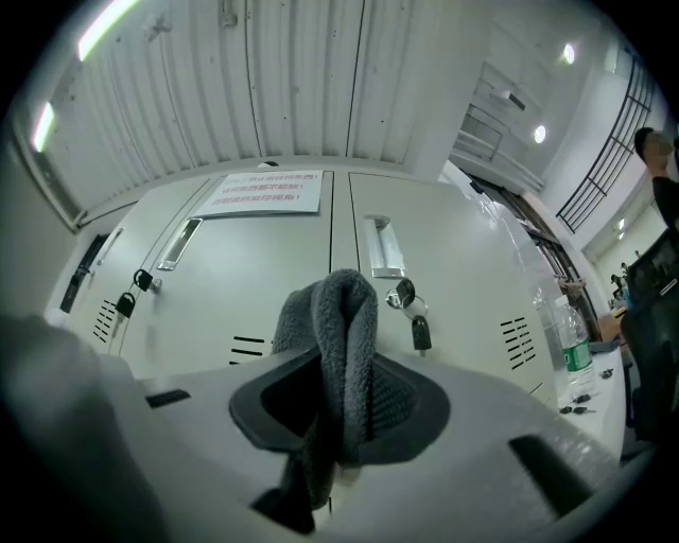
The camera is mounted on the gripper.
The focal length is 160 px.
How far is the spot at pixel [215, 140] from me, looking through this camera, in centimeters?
95.8 cm
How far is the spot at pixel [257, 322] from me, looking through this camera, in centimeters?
13.4 cm
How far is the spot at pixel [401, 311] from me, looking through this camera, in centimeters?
15.2 cm
